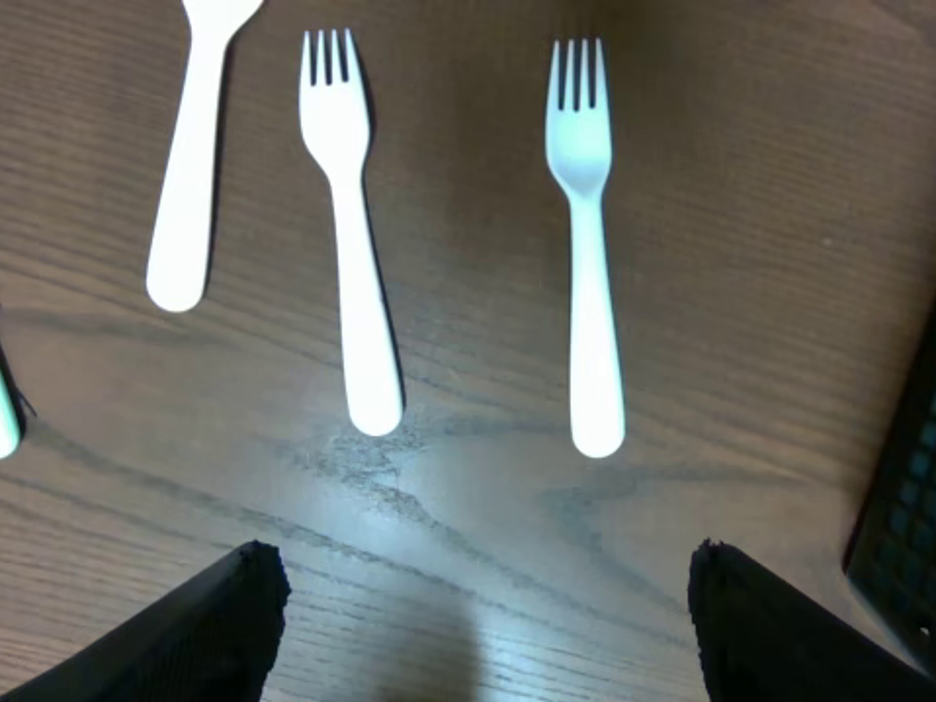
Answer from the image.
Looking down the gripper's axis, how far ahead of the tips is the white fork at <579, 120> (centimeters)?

18.8 centimeters along the approach axis.

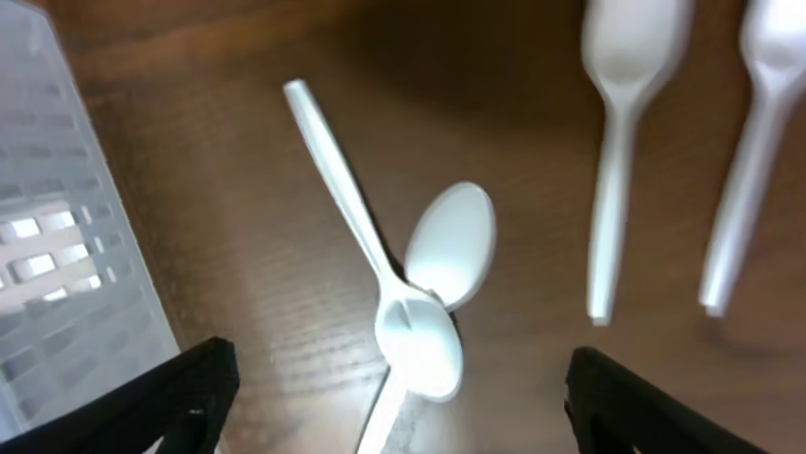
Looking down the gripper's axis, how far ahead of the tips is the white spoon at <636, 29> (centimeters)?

11.7 centimeters along the approach axis.

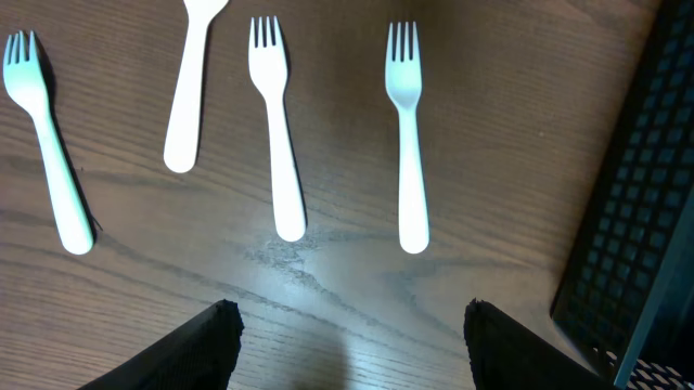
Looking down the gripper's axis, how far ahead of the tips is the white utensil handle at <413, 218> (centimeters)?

15.7 centimeters along the approach axis.

